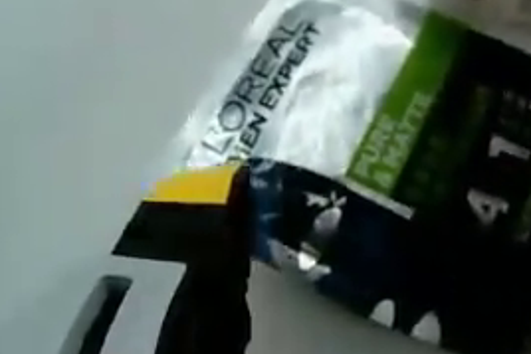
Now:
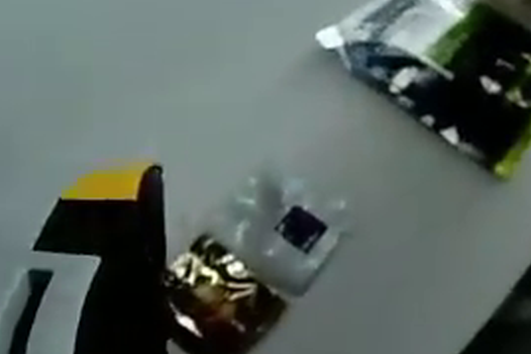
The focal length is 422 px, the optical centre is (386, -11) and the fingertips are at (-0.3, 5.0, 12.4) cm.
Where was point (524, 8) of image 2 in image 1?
[526, 17]
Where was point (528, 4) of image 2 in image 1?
out of view
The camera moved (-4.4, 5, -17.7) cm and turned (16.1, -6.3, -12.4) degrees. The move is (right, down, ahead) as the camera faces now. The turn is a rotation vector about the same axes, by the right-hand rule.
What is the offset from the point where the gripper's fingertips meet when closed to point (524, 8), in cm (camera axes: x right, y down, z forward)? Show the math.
In image 1: (526, 17)
Lens distortion: small
With the camera's turn undone = (526, 17) rotated by (-16.1, 6.3, 12.4) degrees = (568, 185)
Disparity in y = 185 - 8 = 177 px
Pixels from centre = 185 - (-11) = 196 px
Depth = (focal length × move down - pixels from centre × move ahead) / disparity = (422 × 5 - 196 × (-17.7)) / 177 = (2110 - (-3469.2)) / 177 = 5579.2 / 177 = 31.5 cm
Right of the camera ≈ 10.7 cm
Down from the camera ≈ 1.5 cm
From the fingertips = (right, down, depth) - fingertips = (10.7, 1.5, 31.5) - (-0.3, 5.0, 12.4) = (11.0, -3.5, 19.1) cm
Is that point where the fingertips would close? no
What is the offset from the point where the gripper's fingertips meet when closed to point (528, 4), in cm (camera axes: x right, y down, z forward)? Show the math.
In image 1: out of view, so can't triangulate
Depth ≈ 31.1 cm
Right of the camera ≈ 10.9 cm
Down from the camera ≈ 1.2 cm
From the fingertips = (right, down, depth) - fingertips = (10.9, 1.2, 31.1) - (-0.3, 5.0, 12.4) = (11.2, -3.8, 18.7) cm
Is that point where the fingertips would close? no
